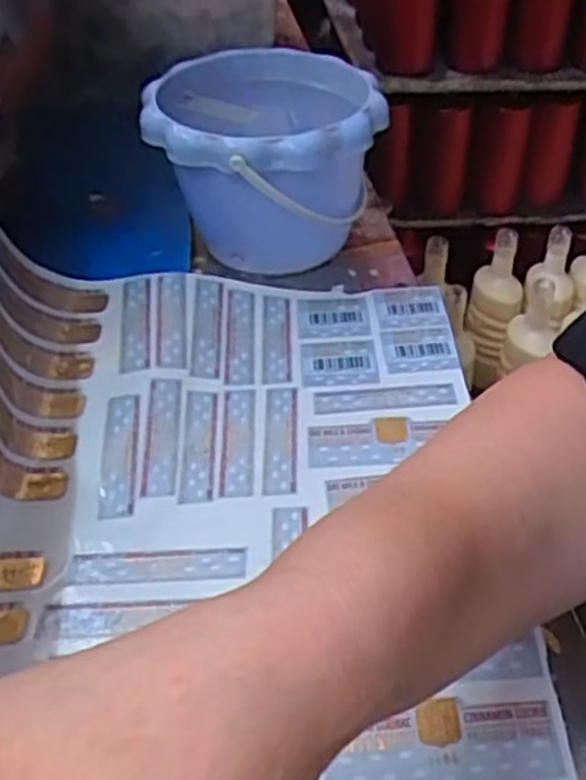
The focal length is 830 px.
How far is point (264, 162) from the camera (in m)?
0.519
